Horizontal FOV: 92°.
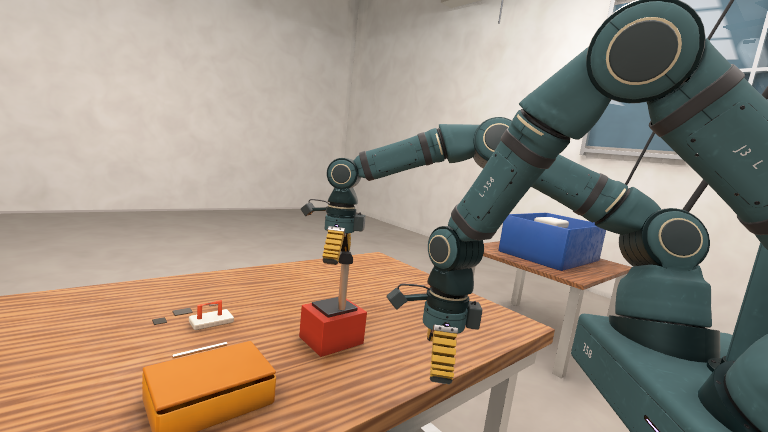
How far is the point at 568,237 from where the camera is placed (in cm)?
238.7

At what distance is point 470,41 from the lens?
16.990 ft

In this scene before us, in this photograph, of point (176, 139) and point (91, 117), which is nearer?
point (91, 117)

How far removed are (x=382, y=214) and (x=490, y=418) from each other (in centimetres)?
551.2

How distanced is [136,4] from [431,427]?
612.4 centimetres

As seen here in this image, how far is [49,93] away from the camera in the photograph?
15.120ft

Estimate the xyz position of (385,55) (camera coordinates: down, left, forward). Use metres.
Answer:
(-2.805, -0.026, 6.534)

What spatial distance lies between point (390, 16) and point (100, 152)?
4893mm

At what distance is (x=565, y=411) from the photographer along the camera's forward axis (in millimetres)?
2003

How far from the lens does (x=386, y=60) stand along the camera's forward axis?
6.517m

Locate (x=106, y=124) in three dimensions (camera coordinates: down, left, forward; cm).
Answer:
(-123.0, 373.1, 502.6)

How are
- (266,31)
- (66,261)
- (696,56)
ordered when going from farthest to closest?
(266,31) → (66,261) → (696,56)

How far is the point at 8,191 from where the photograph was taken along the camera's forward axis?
4555 mm

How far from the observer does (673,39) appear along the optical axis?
34.9 cm

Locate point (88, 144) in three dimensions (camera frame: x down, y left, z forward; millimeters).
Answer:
(-947, 3912, 4949)

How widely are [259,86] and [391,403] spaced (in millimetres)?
6360

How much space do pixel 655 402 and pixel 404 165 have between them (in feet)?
1.885

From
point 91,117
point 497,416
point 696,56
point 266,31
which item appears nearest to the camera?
point 696,56

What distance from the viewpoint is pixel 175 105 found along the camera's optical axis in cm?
549.3

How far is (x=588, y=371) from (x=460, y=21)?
5.562 metres

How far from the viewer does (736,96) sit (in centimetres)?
35.3

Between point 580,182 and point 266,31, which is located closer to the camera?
point 580,182

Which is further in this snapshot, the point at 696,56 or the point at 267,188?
the point at 267,188
